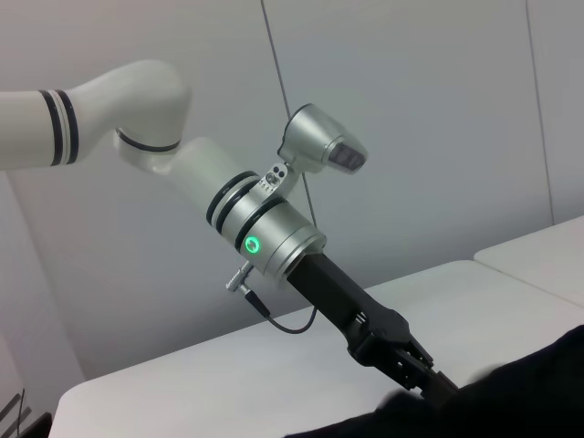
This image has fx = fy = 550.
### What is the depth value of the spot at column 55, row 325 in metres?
From where the picture was taken, the spot at column 55, row 325 is about 0.813 m away.

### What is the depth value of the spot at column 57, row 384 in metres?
From where the picture was taken, the spot at column 57, row 384 is about 0.837 m away.

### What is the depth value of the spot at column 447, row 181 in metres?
From where the picture was taken, the spot at column 447, row 181 is about 0.882 m away.

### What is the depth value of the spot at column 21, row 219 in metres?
From where the picture was taken, the spot at column 21, row 219 is about 0.768 m away.

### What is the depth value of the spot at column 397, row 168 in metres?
From where the picture was taken, the spot at column 397, row 168 is about 0.862 m away.

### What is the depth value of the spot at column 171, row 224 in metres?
From where the picture was taken, the spot at column 171, row 224 is about 0.808 m away.

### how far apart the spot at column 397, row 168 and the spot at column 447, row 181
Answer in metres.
Between the spot at column 397, row 168 and the spot at column 447, row 181, the distance is 0.087 m.

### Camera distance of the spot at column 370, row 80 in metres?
In this image, the depth of the spot at column 370, row 80 is roughly 0.821 m.

